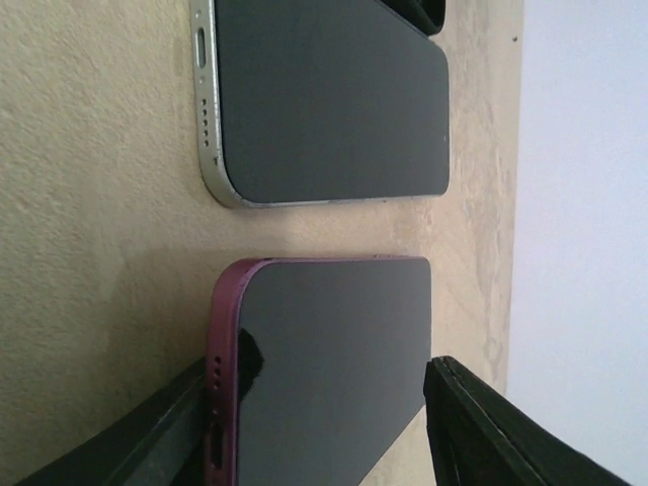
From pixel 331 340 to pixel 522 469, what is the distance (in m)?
0.068

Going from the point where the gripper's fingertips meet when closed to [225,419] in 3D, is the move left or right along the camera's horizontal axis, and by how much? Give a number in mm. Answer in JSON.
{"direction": "left", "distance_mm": 22}

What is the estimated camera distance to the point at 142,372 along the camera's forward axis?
0.271ft

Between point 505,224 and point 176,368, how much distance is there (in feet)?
1.193

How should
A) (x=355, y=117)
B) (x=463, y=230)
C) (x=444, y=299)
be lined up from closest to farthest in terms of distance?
(x=355, y=117) → (x=444, y=299) → (x=463, y=230)

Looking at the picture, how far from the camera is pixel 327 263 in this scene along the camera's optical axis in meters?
0.113

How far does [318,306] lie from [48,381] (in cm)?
6.2

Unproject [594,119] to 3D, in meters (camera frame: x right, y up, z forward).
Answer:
(0.262, 0.117, 0.379)

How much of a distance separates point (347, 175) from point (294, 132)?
0.092ft

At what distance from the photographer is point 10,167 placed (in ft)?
0.204

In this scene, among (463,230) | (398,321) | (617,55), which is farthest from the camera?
(617,55)

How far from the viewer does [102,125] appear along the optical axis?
73 millimetres

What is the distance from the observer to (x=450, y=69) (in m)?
0.230

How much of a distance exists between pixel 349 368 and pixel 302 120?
0.077 meters

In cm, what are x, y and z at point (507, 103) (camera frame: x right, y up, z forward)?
(17.1, 12.8, 36.6)

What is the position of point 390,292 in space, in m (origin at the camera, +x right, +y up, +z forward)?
(0.025, -0.020, 0.152)

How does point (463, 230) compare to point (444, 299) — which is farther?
point (463, 230)

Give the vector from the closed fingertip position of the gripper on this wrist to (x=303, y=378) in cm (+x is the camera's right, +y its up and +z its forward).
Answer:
(-0.6, -0.3, 0.9)

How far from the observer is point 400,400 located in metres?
0.169

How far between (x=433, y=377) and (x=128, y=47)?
0.314 ft

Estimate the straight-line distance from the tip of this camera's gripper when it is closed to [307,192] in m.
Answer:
0.050

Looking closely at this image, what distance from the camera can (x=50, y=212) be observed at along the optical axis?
0.067 meters

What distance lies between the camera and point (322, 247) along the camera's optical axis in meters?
0.134

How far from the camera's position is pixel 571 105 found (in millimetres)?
389

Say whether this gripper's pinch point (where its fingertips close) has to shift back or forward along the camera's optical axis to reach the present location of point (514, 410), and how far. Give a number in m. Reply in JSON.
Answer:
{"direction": "back", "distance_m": 0.030}

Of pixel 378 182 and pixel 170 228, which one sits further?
pixel 378 182

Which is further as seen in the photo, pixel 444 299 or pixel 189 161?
pixel 444 299
